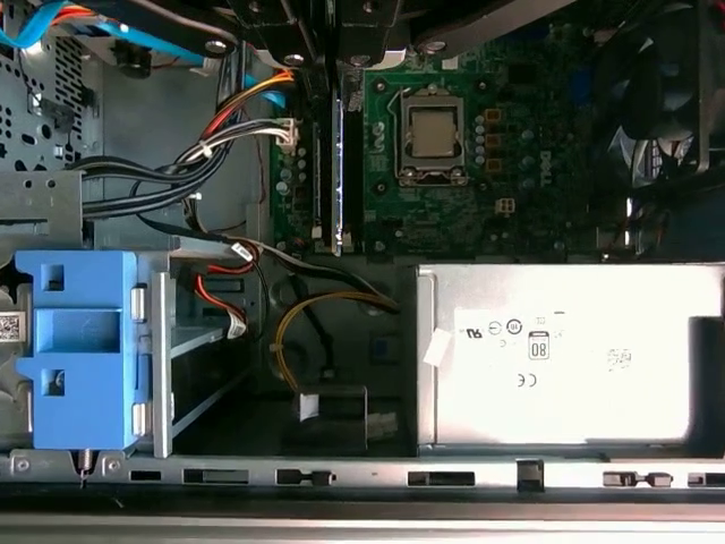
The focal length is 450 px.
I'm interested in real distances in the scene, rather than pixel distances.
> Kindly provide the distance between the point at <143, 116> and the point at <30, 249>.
20.8 cm
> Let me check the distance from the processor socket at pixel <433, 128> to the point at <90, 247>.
23.3 cm
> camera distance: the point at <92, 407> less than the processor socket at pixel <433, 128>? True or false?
True
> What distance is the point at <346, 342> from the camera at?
34.2 cm
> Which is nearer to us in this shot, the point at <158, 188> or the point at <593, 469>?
The point at <593, 469>
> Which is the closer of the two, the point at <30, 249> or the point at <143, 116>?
The point at <30, 249>
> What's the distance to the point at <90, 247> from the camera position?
19.0 cm
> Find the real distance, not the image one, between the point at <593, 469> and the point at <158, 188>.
27.9 cm
